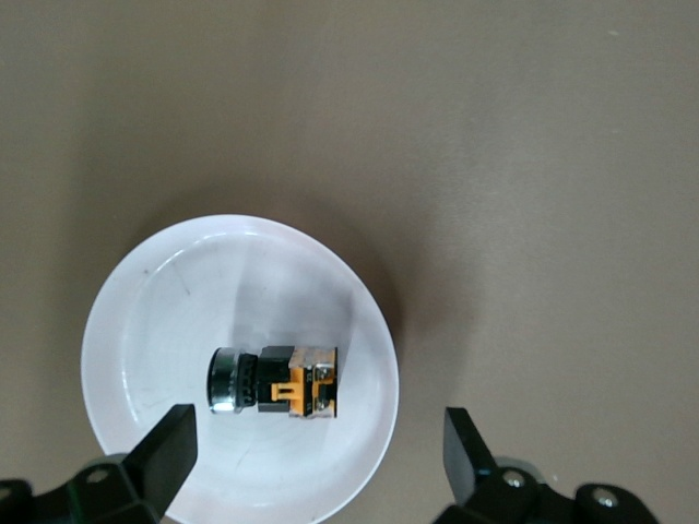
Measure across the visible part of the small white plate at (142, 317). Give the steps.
True span ~ 18.4 cm
Edges: (81, 369), (397, 369)
Span in pixels = 397 - 81 = 316 px
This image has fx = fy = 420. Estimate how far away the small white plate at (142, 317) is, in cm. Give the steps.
Depth = focal length * true span / span in pixels = 420 * 18.4 / 316 = 24.5 cm
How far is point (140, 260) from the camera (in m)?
0.244
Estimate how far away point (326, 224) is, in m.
0.241
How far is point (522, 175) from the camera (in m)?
0.226
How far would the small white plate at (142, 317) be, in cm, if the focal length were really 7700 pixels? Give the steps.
Depth = focal length * true span / span in pixels = 7700 * 18.4 / 316 = 448.4 cm
